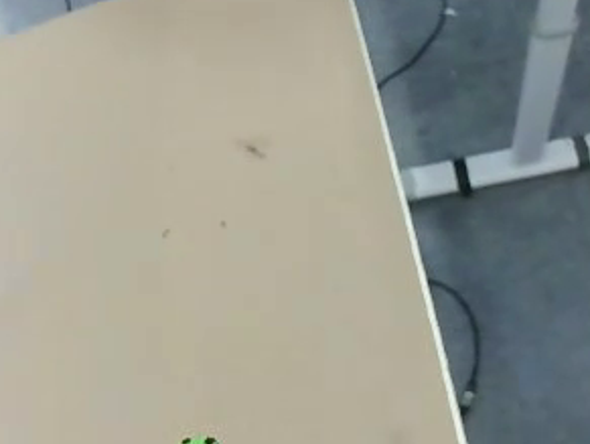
In this photo, does the spot at pixel (386,367) lie less than 80 centimetres from the point the shot was taken from? True or false?
true
From the camera's point of view, is the spot at pixel (438,260) more than 60 centimetres away? True or false?
true
depth from camera for the spot at pixel (576,305)
In cm, please. No need to be exact. Spell it out.
one hundred seventeen centimetres
Check the photo: how much farther is the spot at pixel (400,7) than the spot at pixel (15,311) (cm)? No need to be exact. Spell it out.
one hundred nine centimetres
Estimate how far from the lens the spot at pixel (536,290) is. In cm, please. No need to be exact. Spell it out.
one hundred nineteen centimetres
From where this photo was taken, how far away is the spot at pixel (588,29) (cm)? No need to be exact. Spell it out.
one hundred thirty-six centimetres
